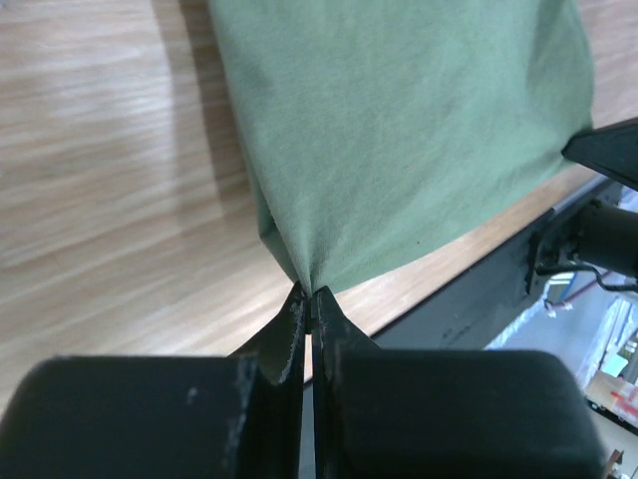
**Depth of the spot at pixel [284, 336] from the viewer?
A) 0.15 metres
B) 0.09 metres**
B) 0.09 metres

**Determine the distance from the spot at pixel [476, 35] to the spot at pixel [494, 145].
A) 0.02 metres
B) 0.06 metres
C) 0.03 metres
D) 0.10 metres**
B) 0.06 metres

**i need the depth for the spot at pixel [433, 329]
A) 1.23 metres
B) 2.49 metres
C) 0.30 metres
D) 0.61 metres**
C) 0.30 metres

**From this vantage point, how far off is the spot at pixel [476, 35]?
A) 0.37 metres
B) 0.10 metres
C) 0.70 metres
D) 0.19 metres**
D) 0.19 metres

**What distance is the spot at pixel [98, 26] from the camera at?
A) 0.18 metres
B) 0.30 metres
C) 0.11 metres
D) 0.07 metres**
C) 0.11 metres

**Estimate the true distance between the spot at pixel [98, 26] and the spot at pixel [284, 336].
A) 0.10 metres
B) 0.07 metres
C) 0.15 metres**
A) 0.10 metres

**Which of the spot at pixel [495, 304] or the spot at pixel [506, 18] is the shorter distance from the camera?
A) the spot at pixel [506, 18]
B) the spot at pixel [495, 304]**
A) the spot at pixel [506, 18]

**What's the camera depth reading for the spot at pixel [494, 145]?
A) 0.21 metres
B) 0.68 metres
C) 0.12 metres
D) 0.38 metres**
A) 0.21 metres

